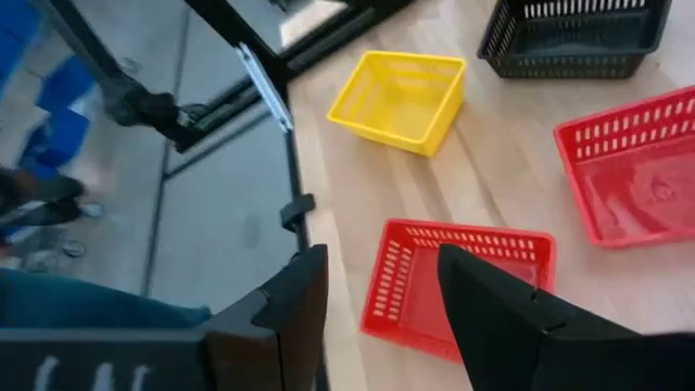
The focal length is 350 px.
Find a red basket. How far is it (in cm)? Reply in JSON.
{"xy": [626, 147], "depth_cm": 31.4}
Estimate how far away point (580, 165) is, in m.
0.33
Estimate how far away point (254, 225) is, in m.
1.80
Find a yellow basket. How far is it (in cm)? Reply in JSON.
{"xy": [396, 104], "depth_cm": 48.1}
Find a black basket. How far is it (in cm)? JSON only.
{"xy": [554, 38], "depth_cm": 39.8}
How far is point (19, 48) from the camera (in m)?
2.71
